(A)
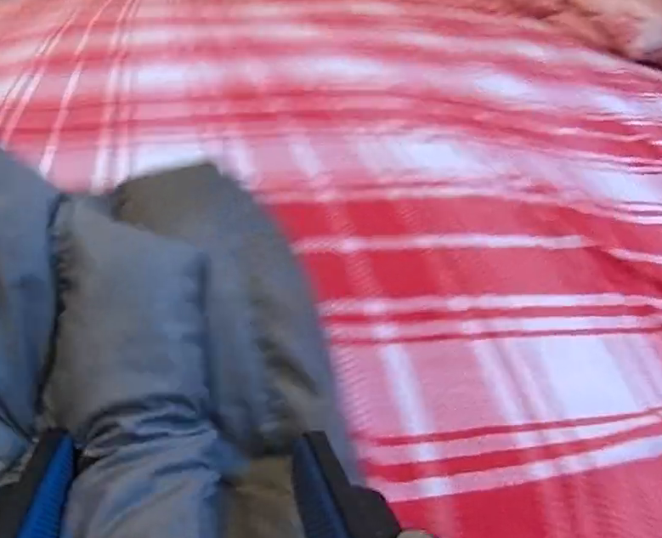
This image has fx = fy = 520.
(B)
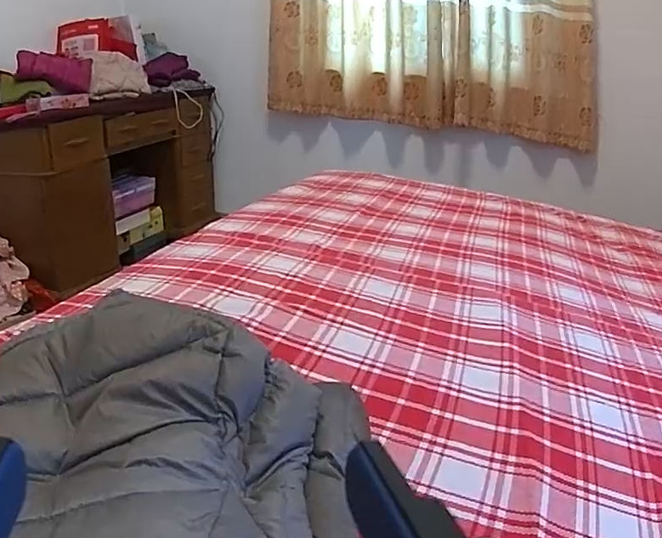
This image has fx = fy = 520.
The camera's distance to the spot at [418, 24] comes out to 1938mm.
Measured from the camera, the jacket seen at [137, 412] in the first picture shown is 106mm away.
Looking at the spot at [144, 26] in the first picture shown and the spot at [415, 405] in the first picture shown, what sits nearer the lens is the spot at [415, 405] in the first picture shown.
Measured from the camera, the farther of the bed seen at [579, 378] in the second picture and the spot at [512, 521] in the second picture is the bed seen at [579, 378] in the second picture.
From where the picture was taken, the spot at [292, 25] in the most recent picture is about 2083mm away.
